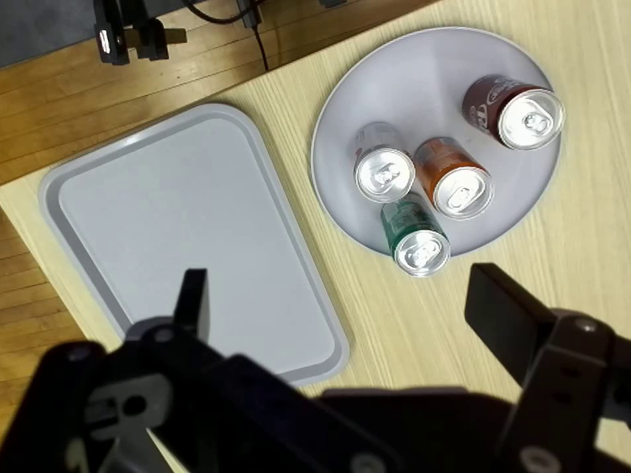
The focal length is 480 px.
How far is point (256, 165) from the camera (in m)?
0.575
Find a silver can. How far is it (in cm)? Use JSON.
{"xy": [385, 172], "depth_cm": 45.7}
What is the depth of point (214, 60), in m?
1.227
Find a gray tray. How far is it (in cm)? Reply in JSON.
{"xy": [166, 204], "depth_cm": 61.1}
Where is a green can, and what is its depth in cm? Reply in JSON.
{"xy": [417, 241], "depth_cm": 48.3}
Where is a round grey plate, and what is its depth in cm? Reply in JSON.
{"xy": [403, 87], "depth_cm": 51.8}
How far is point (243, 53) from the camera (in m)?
1.209
